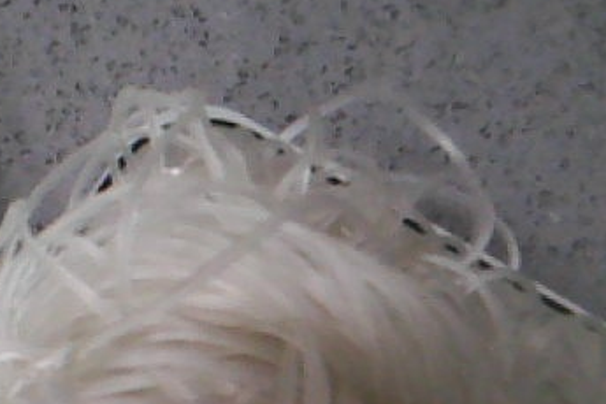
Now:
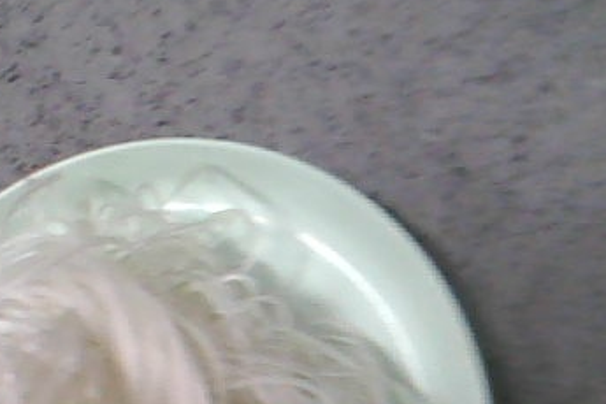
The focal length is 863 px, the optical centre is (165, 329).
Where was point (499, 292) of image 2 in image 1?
out of view
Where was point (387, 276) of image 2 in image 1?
out of view
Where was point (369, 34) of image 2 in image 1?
out of view
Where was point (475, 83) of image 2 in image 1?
out of view
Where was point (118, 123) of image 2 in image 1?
out of view
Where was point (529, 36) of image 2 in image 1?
out of view
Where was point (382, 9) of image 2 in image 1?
out of view
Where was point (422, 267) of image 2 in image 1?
out of view
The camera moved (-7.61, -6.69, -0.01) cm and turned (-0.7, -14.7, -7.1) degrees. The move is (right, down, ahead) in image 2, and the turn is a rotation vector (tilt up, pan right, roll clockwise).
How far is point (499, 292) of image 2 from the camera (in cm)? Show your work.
Same point in image 1: out of view, so can't triangulate
Depth by eye ≈ 23.4 cm
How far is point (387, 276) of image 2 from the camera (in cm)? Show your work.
Same point in image 1: out of view, so can't triangulate
Depth by eye ≈ 22.7 cm
